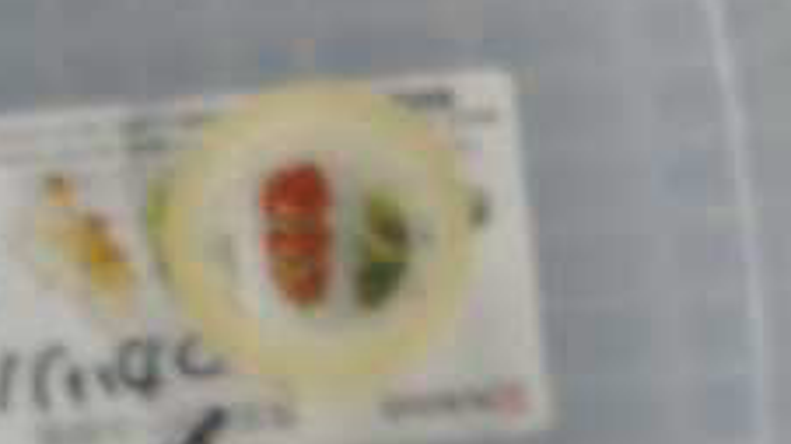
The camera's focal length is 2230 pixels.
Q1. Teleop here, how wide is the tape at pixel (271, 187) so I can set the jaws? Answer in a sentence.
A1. Side to side, the width of the tape at pixel (271, 187) is about 4.4 cm.

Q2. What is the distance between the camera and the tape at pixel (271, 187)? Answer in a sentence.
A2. The tape at pixel (271, 187) appears at a camera distance of 31.8 cm.

